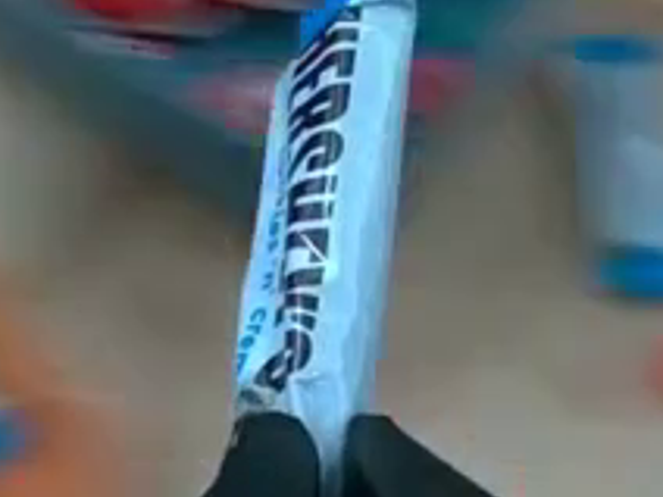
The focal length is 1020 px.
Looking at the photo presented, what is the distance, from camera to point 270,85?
1.106 feet

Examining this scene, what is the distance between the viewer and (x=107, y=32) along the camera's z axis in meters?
0.333

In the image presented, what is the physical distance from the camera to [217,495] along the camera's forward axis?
0.083 metres

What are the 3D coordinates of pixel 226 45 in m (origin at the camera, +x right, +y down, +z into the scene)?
(-0.036, -0.069, 0.345)

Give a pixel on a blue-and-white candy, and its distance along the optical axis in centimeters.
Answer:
(326, 179), 11.3 centimeters

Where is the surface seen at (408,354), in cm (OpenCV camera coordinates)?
(2.2, 3.2, 30.4)

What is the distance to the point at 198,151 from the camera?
27.1 centimetres

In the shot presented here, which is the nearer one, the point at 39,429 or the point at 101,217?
the point at 39,429

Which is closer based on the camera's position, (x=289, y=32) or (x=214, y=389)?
(x=214, y=389)

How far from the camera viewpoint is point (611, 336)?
0.312 m

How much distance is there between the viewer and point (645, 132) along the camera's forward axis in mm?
331

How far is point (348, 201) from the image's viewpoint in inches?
4.39

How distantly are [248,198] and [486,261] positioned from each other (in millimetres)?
84

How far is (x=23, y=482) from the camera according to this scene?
27.2cm

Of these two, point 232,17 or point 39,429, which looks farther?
point 232,17

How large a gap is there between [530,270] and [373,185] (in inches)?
8.47

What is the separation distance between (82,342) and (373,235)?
0.671 feet

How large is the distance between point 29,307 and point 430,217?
0.420 feet
